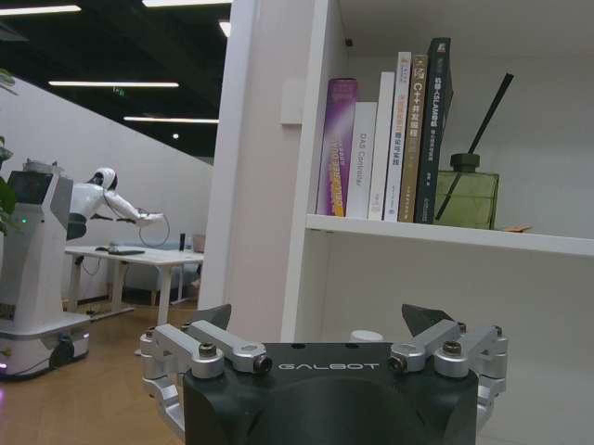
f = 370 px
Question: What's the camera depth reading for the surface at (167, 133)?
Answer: 6.27 m.

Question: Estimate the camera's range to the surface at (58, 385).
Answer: 2.12 m.

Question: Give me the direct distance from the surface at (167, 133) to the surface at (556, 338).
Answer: 6.49 m.

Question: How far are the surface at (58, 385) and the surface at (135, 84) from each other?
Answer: 5.15 m.

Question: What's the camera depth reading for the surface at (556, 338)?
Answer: 0.60 m.

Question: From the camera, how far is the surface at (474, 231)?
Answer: 0.42 m.

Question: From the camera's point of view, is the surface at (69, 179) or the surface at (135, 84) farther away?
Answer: The surface at (135, 84).

